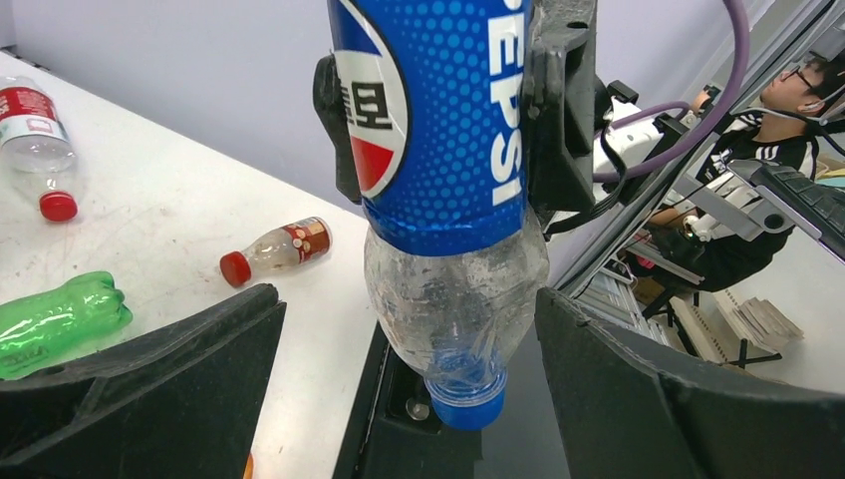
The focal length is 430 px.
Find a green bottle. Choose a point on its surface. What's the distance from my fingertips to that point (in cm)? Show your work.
Where the fingertips would meet: at (405, 294), depth ≈ 14.9 cm
Green bottle: at (51, 319), depth ≈ 36.0 cm
Forward = object depth - fingertip depth = 36.0 - 14.9 = 21.1 cm
Right of the fingertips ≈ -30.7 cm
Down from the fingertips ≈ 4.6 cm
Straight-line distance = √(forward² + right² + down²) = √(21.1² + (-30.7)² + 4.6²) = 37.5 cm
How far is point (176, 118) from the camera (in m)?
0.74
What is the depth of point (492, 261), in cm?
11.5
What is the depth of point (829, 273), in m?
1.95
